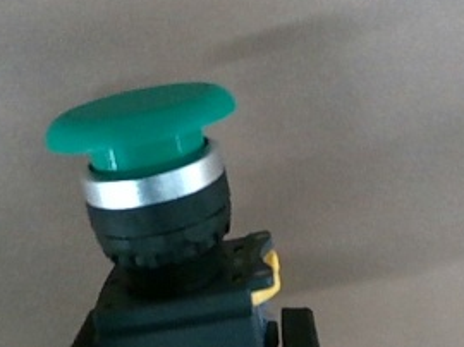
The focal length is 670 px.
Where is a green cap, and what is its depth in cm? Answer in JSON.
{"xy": [140, 121], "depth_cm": 13.4}
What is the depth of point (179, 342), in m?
0.133
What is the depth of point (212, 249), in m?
0.142
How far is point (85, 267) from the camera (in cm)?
19.6
